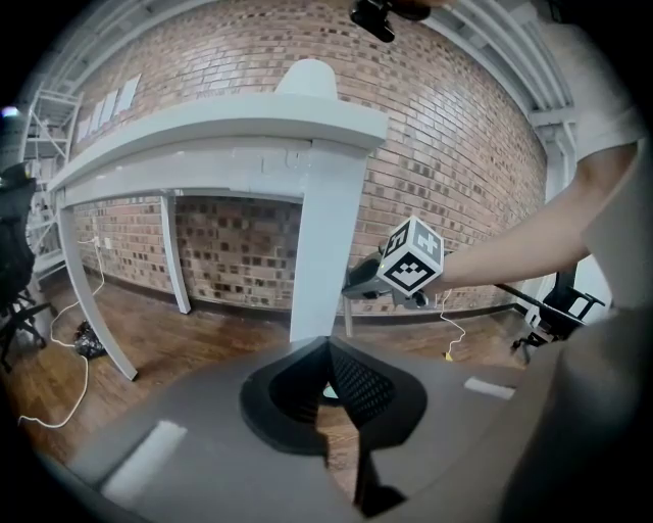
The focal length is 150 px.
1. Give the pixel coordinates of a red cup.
No red cup in this image
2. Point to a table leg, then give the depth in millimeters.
<327, 246>, 145 mm
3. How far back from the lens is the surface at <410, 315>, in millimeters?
1005 mm
